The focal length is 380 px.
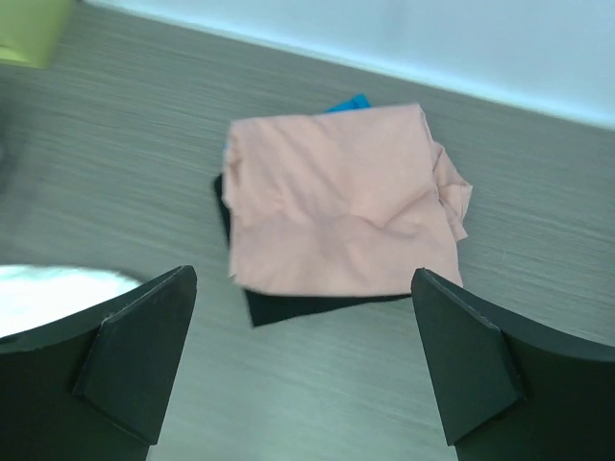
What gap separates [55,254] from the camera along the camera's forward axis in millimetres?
489

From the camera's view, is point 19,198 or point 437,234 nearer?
point 437,234

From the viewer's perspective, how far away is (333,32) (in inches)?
19.98

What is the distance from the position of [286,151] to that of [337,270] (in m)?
0.154

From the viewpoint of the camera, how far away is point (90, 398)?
79 mm

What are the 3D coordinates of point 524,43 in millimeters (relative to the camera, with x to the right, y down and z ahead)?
(249, -216, 430)

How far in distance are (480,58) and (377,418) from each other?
0.452m

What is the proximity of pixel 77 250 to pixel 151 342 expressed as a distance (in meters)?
0.460

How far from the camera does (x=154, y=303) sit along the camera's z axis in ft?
0.358

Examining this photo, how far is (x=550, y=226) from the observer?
45.9cm

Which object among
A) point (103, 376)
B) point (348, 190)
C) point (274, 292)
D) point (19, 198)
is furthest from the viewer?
point (19, 198)

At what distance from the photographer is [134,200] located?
1.648 feet

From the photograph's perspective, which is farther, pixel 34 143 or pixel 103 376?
pixel 34 143

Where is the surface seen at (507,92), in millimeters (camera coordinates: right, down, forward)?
(269, -186, 505)

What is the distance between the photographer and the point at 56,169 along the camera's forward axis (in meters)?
0.523

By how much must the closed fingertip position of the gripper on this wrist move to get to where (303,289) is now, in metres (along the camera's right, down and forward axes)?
(-0.003, 0.044, 0.246)

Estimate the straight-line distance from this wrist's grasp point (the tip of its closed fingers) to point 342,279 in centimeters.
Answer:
25.1

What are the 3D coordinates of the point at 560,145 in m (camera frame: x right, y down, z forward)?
(0.330, -0.111, 0.489)

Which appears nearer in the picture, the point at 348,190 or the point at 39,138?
the point at 348,190

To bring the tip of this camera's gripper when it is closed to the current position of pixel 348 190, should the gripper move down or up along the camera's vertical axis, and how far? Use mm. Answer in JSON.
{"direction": "up", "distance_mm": 63}

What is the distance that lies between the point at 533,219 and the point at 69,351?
0.510m

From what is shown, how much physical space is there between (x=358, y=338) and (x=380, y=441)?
0.111 m

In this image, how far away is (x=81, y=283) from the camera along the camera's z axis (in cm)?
44.4

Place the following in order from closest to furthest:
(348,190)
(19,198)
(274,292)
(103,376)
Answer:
1. (103,376)
2. (274,292)
3. (348,190)
4. (19,198)

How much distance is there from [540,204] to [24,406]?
0.532 metres

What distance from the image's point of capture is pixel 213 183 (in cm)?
50.1

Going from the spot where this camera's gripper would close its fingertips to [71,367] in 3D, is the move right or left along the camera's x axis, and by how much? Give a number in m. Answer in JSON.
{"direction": "left", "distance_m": 0.043}
